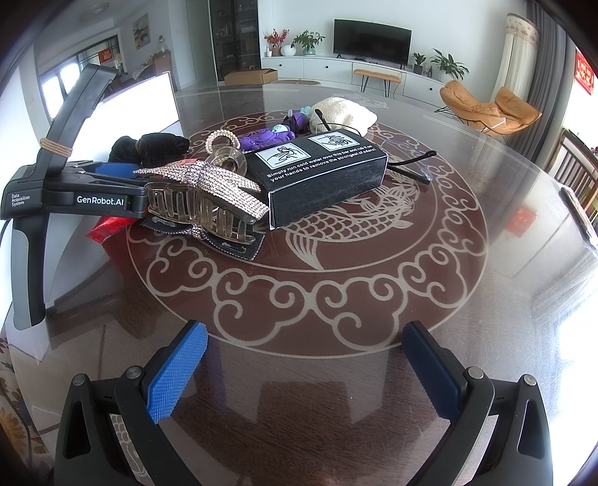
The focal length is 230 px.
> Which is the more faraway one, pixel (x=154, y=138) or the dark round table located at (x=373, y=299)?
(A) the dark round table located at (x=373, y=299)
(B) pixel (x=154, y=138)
(B) pixel (x=154, y=138)
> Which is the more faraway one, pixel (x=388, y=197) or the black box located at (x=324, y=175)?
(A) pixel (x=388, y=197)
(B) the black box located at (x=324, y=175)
(A) pixel (x=388, y=197)
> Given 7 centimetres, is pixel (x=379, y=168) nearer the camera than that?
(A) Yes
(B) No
(B) No
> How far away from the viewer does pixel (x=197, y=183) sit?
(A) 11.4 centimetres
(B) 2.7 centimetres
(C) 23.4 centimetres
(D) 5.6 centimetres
(A) 11.4 centimetres
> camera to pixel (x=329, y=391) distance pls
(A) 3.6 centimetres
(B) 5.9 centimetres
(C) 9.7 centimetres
(C) 9.7 centimetres
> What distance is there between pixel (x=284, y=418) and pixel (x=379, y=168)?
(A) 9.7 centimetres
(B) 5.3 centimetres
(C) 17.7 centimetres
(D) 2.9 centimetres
(C) 17.7 centimetres
